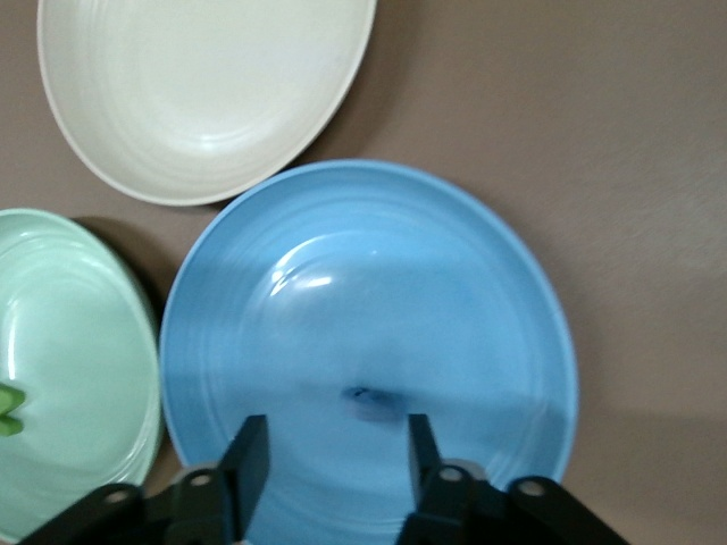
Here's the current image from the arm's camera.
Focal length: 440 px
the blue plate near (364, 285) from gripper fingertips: 7.8 centimeters
